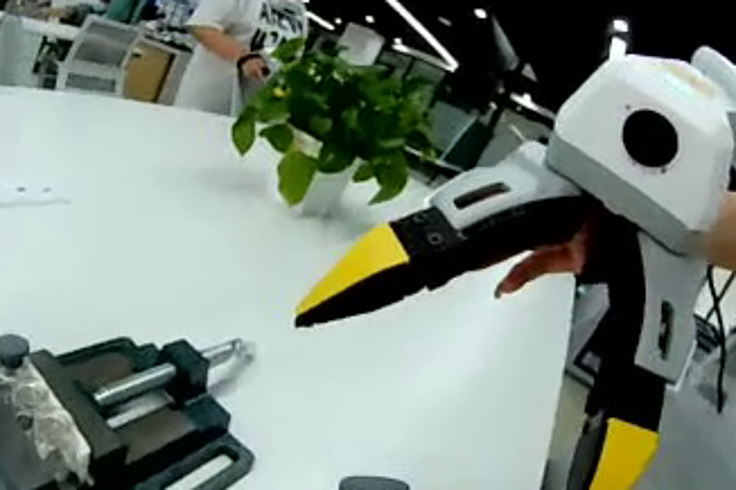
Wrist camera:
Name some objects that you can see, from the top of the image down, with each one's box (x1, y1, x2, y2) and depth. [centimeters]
- white office chair: [54, 18, 140, 95]; 247.0 cm
- green potted plant: [233, 38, 433, 215]; 72.2 cm

